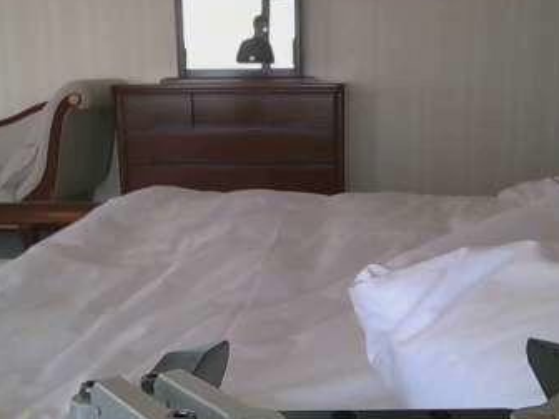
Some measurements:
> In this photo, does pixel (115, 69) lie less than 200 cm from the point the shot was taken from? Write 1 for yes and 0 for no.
0
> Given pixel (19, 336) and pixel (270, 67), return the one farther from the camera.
Pixel (270, 67).
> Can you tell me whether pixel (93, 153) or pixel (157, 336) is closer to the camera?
Pixel (157, 336).
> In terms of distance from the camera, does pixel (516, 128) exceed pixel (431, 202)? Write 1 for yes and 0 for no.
1
